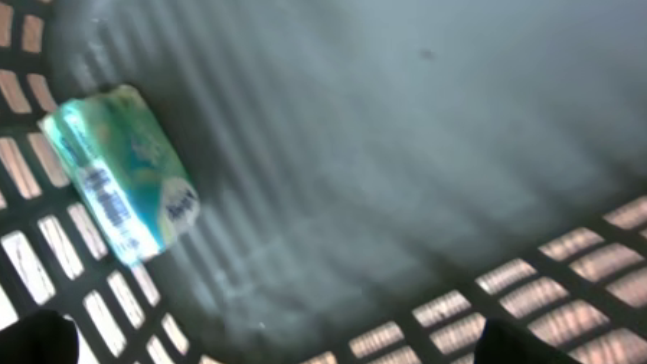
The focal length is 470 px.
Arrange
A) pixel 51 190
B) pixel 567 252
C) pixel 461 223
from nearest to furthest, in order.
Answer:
pixel 51 190
pixel 567 252
pixel 461 223

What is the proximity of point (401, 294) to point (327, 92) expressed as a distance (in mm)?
116

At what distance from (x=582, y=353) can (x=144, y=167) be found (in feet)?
0.63

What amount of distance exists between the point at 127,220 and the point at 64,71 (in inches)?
3.66

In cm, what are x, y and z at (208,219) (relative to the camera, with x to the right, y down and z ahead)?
(-6.3, 2.0, 25.0)

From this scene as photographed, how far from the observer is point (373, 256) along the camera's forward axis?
262 millimetres

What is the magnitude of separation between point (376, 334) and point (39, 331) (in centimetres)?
19.0

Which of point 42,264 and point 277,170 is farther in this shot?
point 277,170

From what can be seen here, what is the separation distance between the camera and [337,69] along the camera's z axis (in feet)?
0.81

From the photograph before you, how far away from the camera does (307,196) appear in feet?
0.84

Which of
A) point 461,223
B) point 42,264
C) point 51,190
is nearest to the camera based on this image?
point 42,264

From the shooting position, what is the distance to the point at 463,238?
10.45 inches

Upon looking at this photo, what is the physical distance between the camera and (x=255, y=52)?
0.24m

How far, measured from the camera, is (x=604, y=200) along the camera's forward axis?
0.27 meters

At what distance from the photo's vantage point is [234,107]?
0.24 m

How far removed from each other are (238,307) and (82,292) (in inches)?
3.91

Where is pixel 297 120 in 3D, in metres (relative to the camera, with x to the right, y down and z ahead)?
(-0.014, -0.033, 0.249)

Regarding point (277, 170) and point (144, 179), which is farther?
point (277, 170)

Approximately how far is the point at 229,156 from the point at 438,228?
120 millimetres

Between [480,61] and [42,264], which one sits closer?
[42,264]

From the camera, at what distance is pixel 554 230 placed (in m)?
0.26

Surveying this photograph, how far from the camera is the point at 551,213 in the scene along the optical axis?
268 mm

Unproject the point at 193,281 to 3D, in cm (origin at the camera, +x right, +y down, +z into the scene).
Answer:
(-7.2, 5.5, 25.2)
